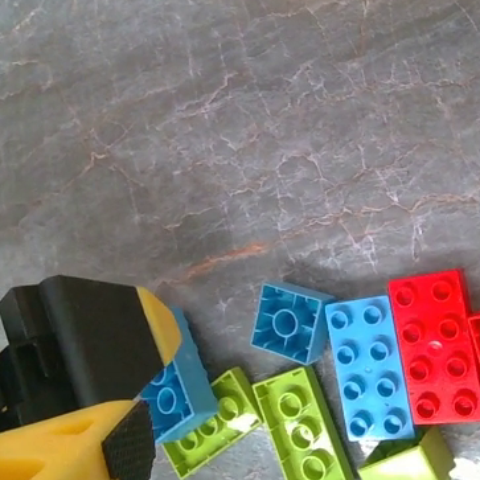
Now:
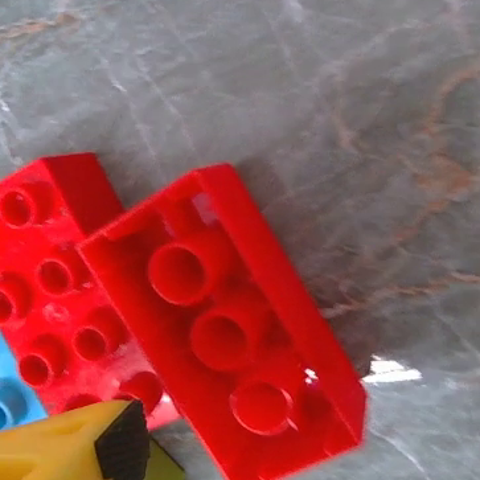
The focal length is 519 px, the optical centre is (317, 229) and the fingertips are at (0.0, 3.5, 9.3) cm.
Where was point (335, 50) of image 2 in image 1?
out of view
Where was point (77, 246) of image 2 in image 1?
[463, 317]
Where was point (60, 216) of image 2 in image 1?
[457, 300]
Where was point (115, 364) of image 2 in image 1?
[458, 382]
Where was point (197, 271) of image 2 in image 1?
out of view
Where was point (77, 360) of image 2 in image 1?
[439, 373]
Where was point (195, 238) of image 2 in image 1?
out of view
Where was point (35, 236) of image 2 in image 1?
[440, 306]
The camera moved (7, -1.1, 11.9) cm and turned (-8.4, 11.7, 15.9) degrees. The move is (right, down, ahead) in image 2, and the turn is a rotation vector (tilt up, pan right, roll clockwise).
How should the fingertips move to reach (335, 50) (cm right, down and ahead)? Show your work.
Match in image 1: out of view, so can't triangulate
Depth by eye ~ 11.1 cm
Right of the camera = (x - centre x) * depth / focal length = (335 - 317) * 11.1 / 519 = 0.4 cm
Down from the camera = (y - centre y) * depth / focal length = (50 - 229) * 11.1 / 519 = -3.8 cm
Offset = (right, down, depth) - fingertips = (0.4, -3.8, 11.1) - (0.0, 3.5, 9.3) = (0.4, -7.3, 1.8) cm
If I closed now, would that point be between the fingertips? no
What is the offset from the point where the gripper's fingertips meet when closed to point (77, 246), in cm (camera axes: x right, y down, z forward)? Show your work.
Match in image 1: (463, 317)
Lens distortion: small
Without the rotation = (463, 317) rotated by (8.4, -11.7, -15.9) degrees = (361, 212)
Disparity in x = 361 - 77 = 284 px
Pixels from centre = 361 - 317 = 44 px
Depth = (focal length * move right - pixels from centre * move ahead) / disparity = (519 * 7 - 44 * 11.9) / 284 = (3633 - 523.6) / 284 = 3109.4 / 284 = 10.9 cm
Right of the camera = (x - centre x) * depth / focal length = (77 - 317) * 10.9 / 519 = -5.0 cm
Down from the camera = (y - centre y) * depth / focal length = (246 - 229) * 10.9 / 519 = 0.4 cm
Offset = (right, down, depth) - fingertips = (-5.0, 0.4, 10.9) - (0.0, 3.5, 9.3) = (-5.0, -3.1, 1.6) cm
If I closed now, would that point be between the fingertips? no
